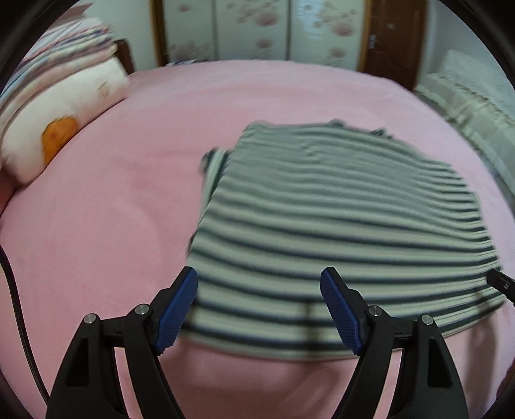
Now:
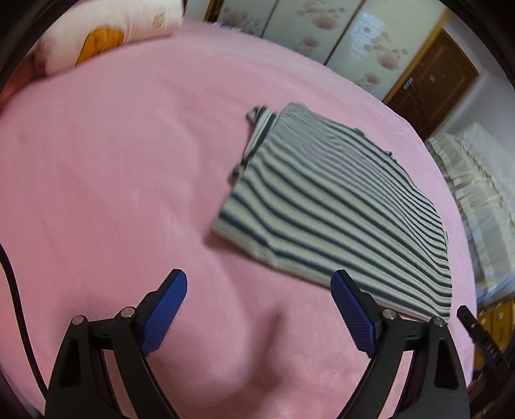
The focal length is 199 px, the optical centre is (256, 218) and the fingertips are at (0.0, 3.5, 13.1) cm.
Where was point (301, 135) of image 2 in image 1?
[260, 166]
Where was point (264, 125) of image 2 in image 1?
[214, 175]
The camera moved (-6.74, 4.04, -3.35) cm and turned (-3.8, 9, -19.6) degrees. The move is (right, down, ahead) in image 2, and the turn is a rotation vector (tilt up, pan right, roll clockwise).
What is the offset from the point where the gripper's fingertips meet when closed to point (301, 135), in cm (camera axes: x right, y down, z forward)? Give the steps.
Match in image 1: (260, 166)
Lens distortion: small
With the camera's turn undone = (260, 166) rotated by (3.8, -9, 19.6) degrees = (249, 151)
Disparity in x = 249 - 301 = -52 px
Pixels from centre = 249 - 256 = -7 px
Depth = (focal length * move right - pixels from centre * move ahead) / disparity = (199 * (-6.74) - (-7) * (-3.35)) / (-52) = (-1341.26 - 23.45) / (-52) = -1364.71 / (-52) = 26.2 cm
Right of the camera: about 6.4 cm
Down from the camera: about -12.0 cm
From the fingertips = (right, down, depth) - fingertips = (6.4, -12.0, 26.2) - (0.0, 3.5, 13.1) = (6.4, -15.5, 13.1) cm
Would the fingertips close on that exact spot? no
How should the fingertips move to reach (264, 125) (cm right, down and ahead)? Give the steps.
Match in image 1: (214, 175)
Lens distortion: small
With the camera's turn undone = (214, 175) rotated by (3.8, -9, 19.6) degrees = (200, 141)
Disparity in x = 200 - 264 = -64 px
Pixels from centre = 200 - 256 = -56 px
Depth = (focal length * move right - pixels from centre * move ahead) / disparity = (199 * (-6.74) - (-56) * (-3.35)) / (-64) = (-1341.26 - 187.6) / (-64) = -1528.86 / (-64) = 23.9 cm
Right of the camera: about 1.0 cm
Down from the camera: about -12.2 cm
From the fingertips = (right, down, depth) - fingertips = (1.0, -12.2, 23.9) - (0.0, 3.5, 13.1) = (1.0, -15.7, 10.8) cm
Would the fingertips close on that exact spot? no
